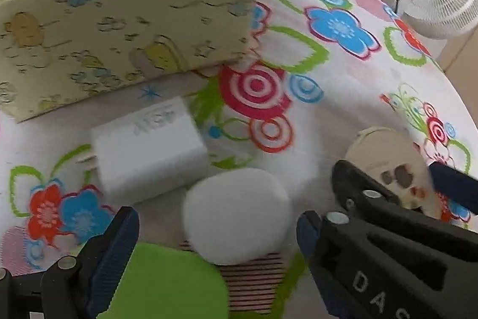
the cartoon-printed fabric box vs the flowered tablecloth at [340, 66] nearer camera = cartoon-printed fabric box
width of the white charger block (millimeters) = 57
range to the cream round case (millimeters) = 129
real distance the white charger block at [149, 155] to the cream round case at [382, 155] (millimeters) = 130
